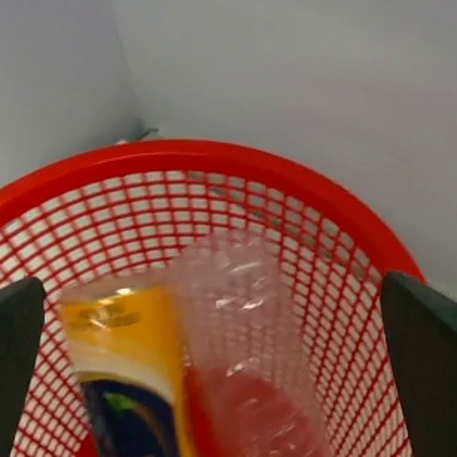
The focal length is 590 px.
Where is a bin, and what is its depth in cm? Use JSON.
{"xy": [200, 157], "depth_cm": 32.2}
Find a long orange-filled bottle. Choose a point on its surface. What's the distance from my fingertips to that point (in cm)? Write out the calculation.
Where the fingertips would meet: at (211, 287), depth ≈ 14.9 cm
Long orange-filled bottle: at (133, 445), depth ≈ 31.2 cm
Forward = object depth - fingertip depth = 31.2 - 14.9 = 16.3 cm
Right of the fingertips ≈ -4.7 cm
Down from the fingertips ≈ 10.6 cm
Distance = sqrt(forward^2 + right^2 + down^2) = sqrt(16.3^2 + (-4.7)^2 + 10.6^2) = 20.0 cm
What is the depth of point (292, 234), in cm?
31.3
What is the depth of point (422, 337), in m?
0.12
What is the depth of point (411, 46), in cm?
38.3
